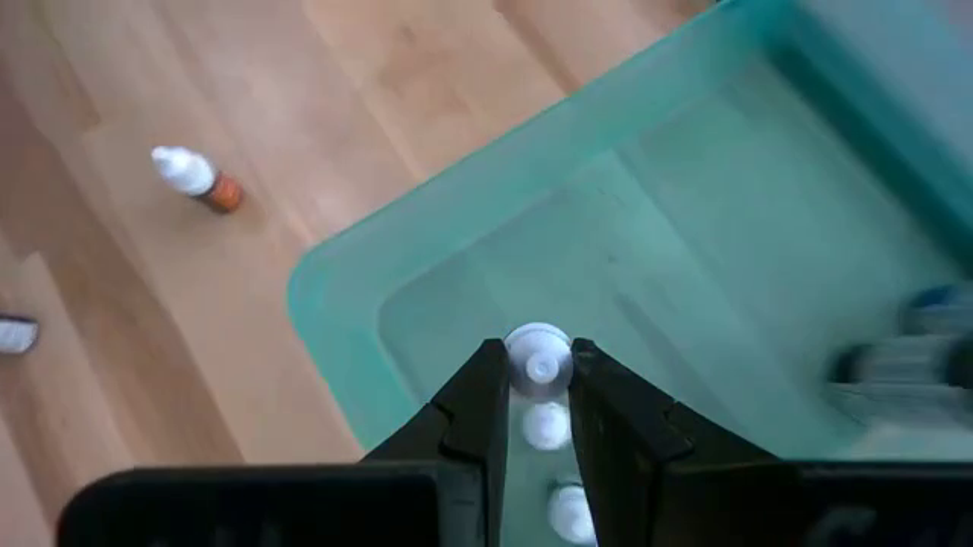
If the goal is to get the teal bin located at (710, 218) nearer the photo's vertical midline, should I tap its left or right side?

right

Would the teal bin located at (710, 218) appear on the right or left if this photo were shown mirrored?

left

